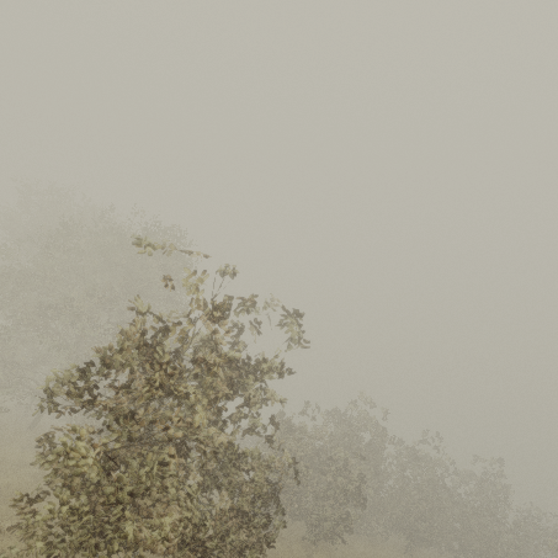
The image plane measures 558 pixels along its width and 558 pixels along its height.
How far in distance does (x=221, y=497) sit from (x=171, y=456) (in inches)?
110

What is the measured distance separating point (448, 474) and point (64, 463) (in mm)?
27304

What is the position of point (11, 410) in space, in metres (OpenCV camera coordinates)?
(-15.23, 7.81, 24.42)

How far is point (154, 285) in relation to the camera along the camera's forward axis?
21921 millimetres

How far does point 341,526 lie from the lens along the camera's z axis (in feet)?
49.5

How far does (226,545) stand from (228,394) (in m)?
3.31

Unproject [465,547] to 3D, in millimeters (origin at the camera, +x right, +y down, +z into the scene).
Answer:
(11716, 16969, 22521)

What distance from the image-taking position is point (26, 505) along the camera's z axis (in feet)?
20.0

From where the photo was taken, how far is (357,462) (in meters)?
21.0

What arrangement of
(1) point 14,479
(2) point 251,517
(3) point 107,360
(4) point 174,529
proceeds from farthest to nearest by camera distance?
(1) point 14,479 > (2) point 251,517 > (4) point 174,529 > (3) point 107,360

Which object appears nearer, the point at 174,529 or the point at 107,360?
the point at 107,360

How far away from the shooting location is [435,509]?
72.2ft

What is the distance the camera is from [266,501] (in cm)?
841

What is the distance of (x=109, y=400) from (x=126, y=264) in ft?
51.9

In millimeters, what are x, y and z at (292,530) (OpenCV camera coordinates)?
(689, 11585, 17398)

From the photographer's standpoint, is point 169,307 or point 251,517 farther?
point 169,307

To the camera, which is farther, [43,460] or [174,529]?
[43,460]

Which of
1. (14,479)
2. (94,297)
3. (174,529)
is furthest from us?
(94,297)

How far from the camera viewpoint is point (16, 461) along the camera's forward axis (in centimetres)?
1450

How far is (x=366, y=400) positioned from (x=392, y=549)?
312 inches

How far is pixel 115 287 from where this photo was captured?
1982cm

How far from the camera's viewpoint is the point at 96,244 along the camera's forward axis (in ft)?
66.7

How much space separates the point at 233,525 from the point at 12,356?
18.1 metres
